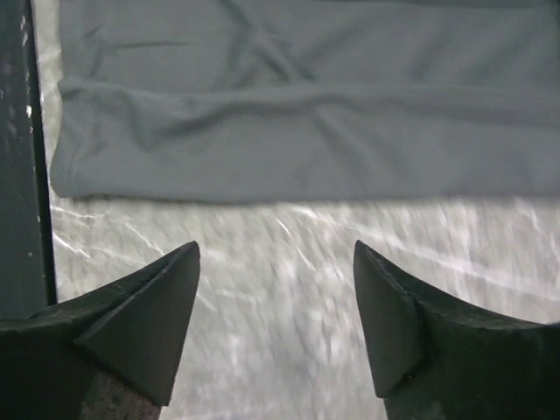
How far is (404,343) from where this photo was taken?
8.5 cm

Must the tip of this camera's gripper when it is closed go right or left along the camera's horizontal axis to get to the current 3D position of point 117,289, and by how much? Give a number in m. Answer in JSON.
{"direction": "left", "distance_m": 0.041}

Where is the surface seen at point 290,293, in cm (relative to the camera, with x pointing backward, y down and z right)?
(-26.1, 6.5, 0.2)

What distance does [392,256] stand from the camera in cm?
26.2

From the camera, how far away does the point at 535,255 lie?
26.6 centimetres

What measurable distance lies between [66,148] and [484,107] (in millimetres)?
311

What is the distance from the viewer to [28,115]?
0.819ft

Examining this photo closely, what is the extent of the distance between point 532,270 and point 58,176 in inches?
14.49

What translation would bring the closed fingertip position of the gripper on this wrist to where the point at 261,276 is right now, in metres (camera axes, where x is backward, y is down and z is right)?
(-0.111, 0.033, -0.014)

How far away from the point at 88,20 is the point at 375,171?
236 millimetres

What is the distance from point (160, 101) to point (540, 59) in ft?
0.932

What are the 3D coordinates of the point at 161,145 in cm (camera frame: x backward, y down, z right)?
(-25.3, -4.6, -9.2)

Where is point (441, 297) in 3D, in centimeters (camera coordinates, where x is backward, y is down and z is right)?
(-8.8, 2.3, 4.0)

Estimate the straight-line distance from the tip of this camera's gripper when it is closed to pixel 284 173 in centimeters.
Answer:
11.5

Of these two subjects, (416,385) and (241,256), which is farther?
(241,256)

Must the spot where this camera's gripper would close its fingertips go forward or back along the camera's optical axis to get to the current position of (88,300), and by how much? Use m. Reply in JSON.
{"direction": "back", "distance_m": 0.063}

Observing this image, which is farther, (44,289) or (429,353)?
(44,289)

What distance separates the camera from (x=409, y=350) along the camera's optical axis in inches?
3.20

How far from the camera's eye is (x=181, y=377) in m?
0.262

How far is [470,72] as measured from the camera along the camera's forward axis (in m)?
0.254

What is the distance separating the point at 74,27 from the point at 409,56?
0.246 m

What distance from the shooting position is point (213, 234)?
0.846 ft

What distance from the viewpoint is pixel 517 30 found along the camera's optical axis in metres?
0.253

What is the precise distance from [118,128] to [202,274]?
0.407 feet
